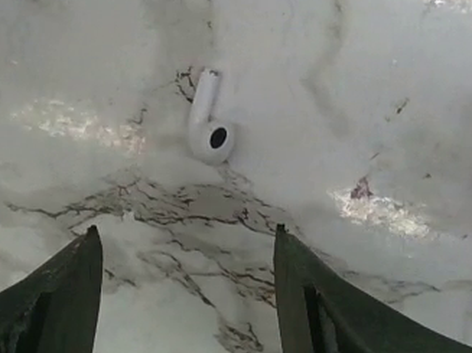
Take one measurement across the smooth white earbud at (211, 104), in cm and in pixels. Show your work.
Actual size ≈ 3.2 cm
Opposite edges: (211, 69), (211, 163)
Size in pixels = 163 - 69 = 94 px
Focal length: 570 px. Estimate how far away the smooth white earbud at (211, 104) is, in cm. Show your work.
Depth = focal length * actual size / size in pixels = 570 * 3.2 / 94 = 19.4 cm
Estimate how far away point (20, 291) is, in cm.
10.4
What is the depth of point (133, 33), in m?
0.19
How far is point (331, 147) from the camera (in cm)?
19.4
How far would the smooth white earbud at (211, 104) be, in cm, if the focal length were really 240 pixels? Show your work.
Depth = focal length * actual size / size in pixels = 240 * 3.2 / 94 = 8.2 cm
